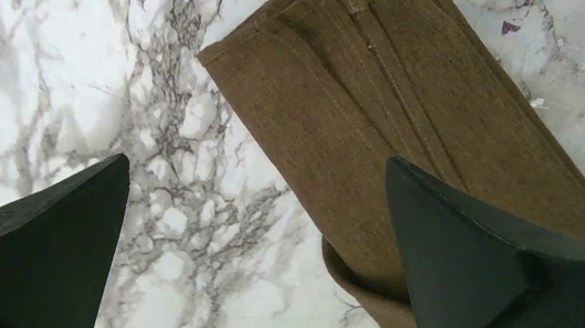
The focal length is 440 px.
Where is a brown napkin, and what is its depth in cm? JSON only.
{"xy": [358, 69], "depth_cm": 24.9}
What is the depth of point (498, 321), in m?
0.075
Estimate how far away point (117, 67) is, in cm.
32.1
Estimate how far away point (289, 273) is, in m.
0.322
